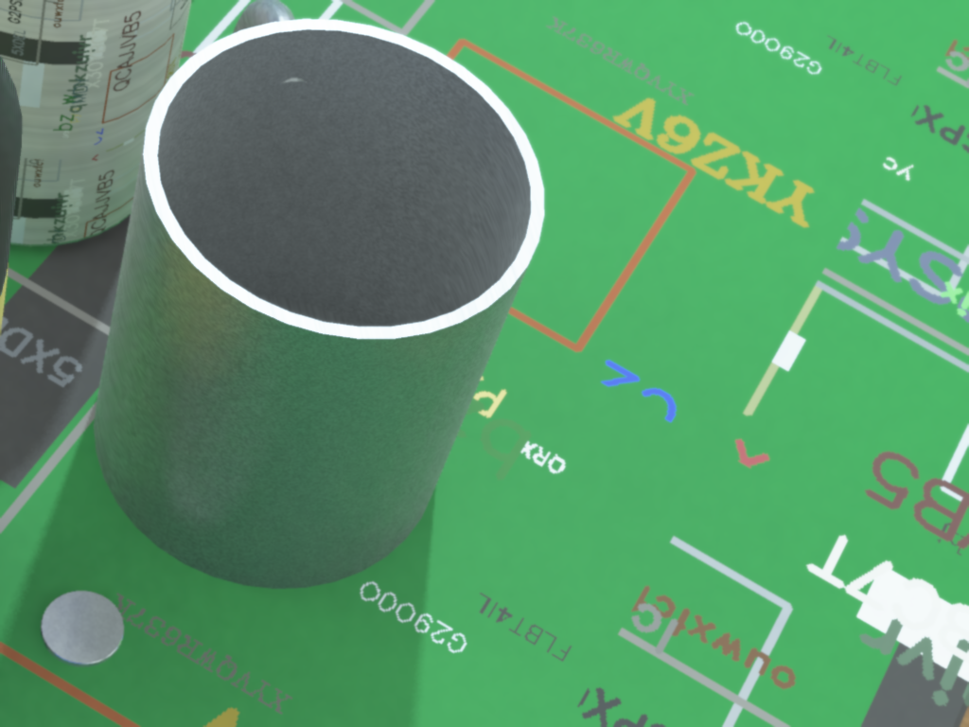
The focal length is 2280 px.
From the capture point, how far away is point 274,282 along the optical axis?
619 mm

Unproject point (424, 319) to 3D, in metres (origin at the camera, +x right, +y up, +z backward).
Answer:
(-0.016, 0.012, -0.601)

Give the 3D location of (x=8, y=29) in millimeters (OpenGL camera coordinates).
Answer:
(-114, 80, -546)

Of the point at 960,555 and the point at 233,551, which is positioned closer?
the point at 233,551

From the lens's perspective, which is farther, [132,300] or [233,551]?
[233,551]

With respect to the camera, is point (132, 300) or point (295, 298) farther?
point (295, 298)

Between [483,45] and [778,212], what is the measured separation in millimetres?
104

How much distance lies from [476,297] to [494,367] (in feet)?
0.224

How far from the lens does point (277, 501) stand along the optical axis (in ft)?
1.782

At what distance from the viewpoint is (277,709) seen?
22.01 inches

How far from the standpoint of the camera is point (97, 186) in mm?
603

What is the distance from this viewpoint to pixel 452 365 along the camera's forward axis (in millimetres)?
516

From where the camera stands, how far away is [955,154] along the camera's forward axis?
0.724 m

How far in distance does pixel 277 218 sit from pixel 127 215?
5.4 centimetres

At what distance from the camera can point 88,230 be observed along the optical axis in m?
0.618

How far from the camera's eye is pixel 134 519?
576 mm

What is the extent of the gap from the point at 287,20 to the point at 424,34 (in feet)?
0.481
